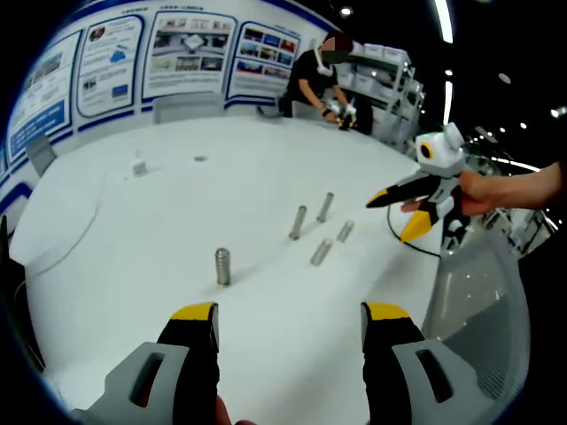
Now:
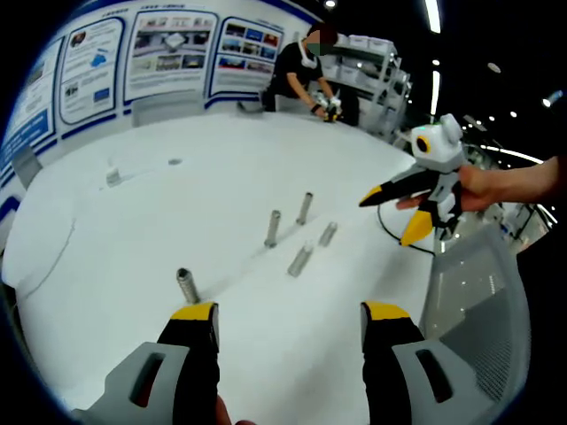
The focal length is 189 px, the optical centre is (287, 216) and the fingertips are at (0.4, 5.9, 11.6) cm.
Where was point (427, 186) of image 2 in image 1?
[431, 191]
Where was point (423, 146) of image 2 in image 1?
[427, 152]
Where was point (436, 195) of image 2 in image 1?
[436, 197]
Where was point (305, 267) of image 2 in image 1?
[325, 259]
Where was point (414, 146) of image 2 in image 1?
[418, 152]
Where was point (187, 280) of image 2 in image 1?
[225, 259]
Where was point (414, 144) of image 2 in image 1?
[418, 151]
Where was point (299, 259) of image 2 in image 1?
[319, 252]
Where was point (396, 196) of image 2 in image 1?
[401, 199]
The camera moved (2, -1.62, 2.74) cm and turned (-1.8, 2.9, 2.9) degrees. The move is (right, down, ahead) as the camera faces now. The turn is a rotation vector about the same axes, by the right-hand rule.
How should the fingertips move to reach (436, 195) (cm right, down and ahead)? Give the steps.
In image 1: (436, 197)
Lens distortion: too large to triangulate
Depth ≈ 17.6 cm
Right of the camera ≈ 18.3 cm
Down from the camera ≈ -2.6 cm
Offset = (right, down, depth) - fingertips = (18.3, -2.6, 17.6) - (0.4, 5.9, 11.6) = (17.9, -8.5, 6.0) cm
Between the fingers? no
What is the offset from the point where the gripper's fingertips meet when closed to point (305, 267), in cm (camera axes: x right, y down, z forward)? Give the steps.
In image 1: (325, 259)
Lens distortion: small
Without the rotation = (325, 259) rotated by (1.8, -2.9, -2.9) degrees = (317, 251)
Parallax in y = 251 - 267 = -16 px
Pixels from centre = 251 - 216 = 35 px
Depth = (focal length × move down - pixels from centre × move ahead) / parallax = (189 × (-1.62) - 35 × 2.74) / (-16) = (-306.18 - 95.9) / (-16) = -402.08 / (-16) = 25.1 cm
Right of the camera ≈ 2.5 cm
Down from the camera ≈ 6.9 cm
Offset = (right, down, depth) - fingertips = (2.5, 6.9, 25.1) - (0.4, 5.9, 11.6) = (2.1, 1.0, 13.5) cm
Between the fingers? no
